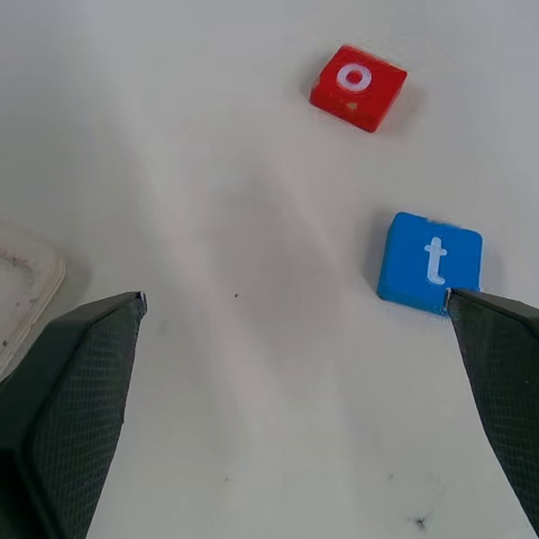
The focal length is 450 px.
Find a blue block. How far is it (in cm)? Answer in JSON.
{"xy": [432, 257], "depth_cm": 15.0}
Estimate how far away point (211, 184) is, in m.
0.171
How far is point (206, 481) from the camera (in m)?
0.127
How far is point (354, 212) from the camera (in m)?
0.164
